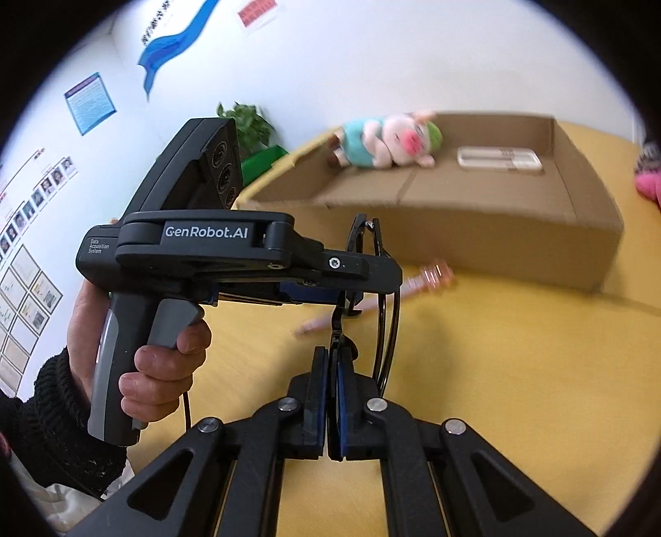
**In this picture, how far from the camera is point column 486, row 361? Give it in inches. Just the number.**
6.2

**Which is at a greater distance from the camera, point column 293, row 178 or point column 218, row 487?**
point column 293, row 178

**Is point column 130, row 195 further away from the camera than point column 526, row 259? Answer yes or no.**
Yes.

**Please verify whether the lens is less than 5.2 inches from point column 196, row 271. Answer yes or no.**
Yes.

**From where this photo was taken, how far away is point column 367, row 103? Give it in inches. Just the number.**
32.6

